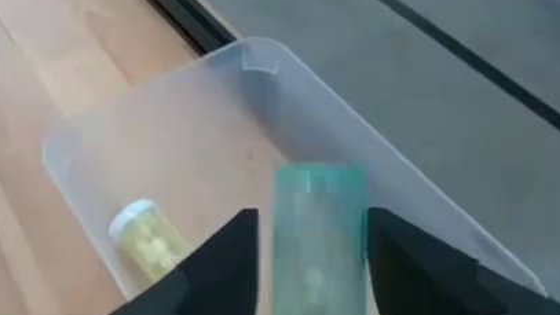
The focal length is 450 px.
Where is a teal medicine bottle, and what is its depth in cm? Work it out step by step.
Location: (321, 267)
Opposite edges: (273, 281), (366, 281)
Size in pixels = 366 − 273 = 93 px
True size ≈ 2.1 cm
Distance from the camera = focal length × true size ÷ size in pixels = 450 × 2.1 ÷ 93 = 10.2 cm
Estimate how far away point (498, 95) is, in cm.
148.6
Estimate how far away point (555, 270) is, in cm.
112.9
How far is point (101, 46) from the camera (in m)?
0.309
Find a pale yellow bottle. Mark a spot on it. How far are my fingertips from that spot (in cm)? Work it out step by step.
Where the fingertips would meet: pixel (322, 228), depth ≈ 10.9 cm
Pale yellow bottle: pixel (146, 237), depth ≈ 22.6 cm
Forward = object depth − fingertip depth = 22.6 − 10.9 = 11.7 cm
Right of the fingertips ≈ -7.8 cm
Down from the fingertips ≈ 2.4 cm
Distance = √(forward² + right² + down²) = √(11.7² + (-7.8)² + 2.4²) = 14.3 cm
